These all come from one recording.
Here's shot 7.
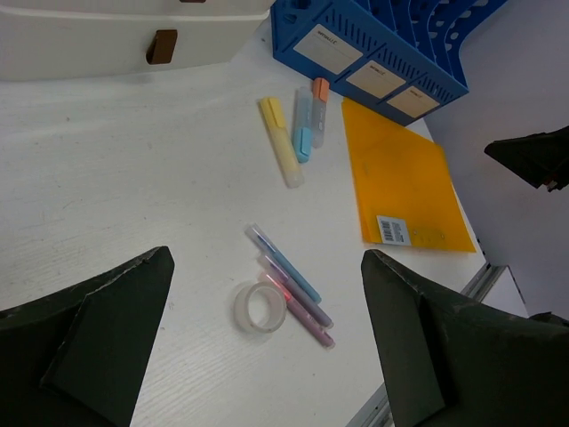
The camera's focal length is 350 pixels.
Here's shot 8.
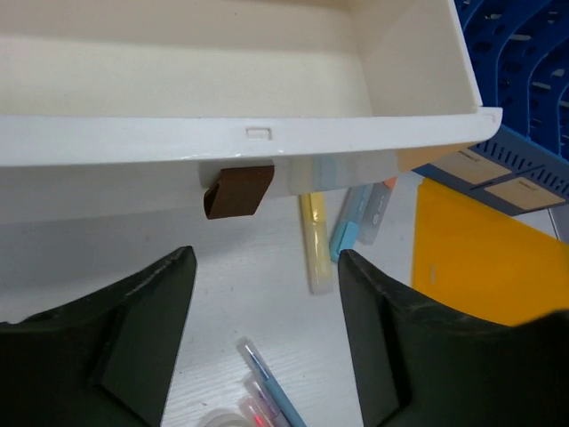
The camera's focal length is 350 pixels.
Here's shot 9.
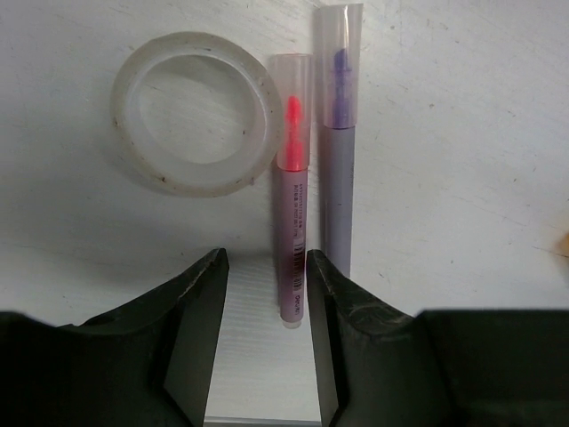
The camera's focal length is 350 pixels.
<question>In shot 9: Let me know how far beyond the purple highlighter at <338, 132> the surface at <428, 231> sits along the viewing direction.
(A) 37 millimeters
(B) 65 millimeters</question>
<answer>(A)</answer>
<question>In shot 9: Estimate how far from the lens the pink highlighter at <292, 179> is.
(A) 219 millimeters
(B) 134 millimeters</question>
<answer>(B)</answer>
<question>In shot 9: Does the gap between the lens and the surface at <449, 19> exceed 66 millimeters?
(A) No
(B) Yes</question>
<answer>(B)</answer>
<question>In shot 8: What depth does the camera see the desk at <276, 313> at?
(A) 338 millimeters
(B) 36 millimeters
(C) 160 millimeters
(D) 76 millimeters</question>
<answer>(A)</answer>
